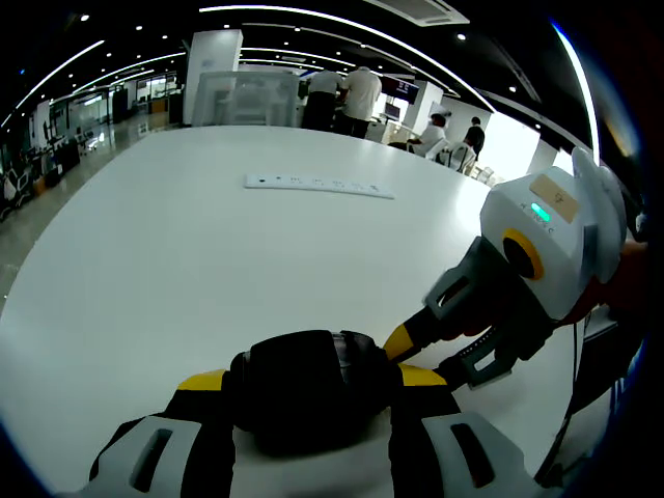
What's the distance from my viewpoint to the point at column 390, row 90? approximately 265.6 centimeters
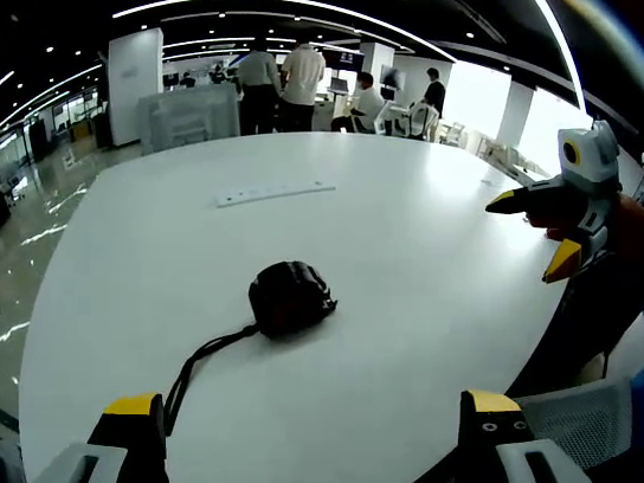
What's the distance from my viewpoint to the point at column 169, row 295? approximately 30.9 centimeters
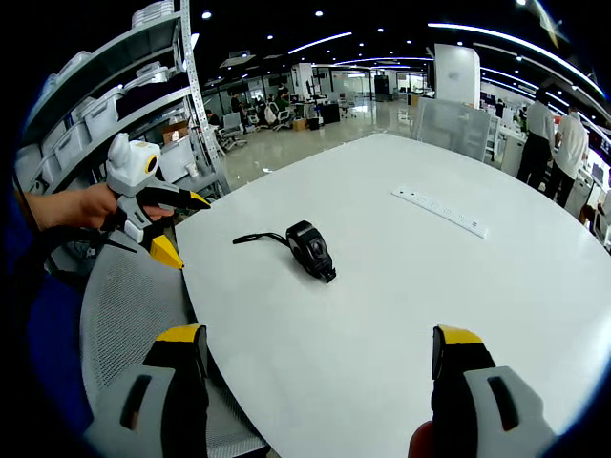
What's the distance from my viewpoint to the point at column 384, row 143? approximately 88.8 centimeters
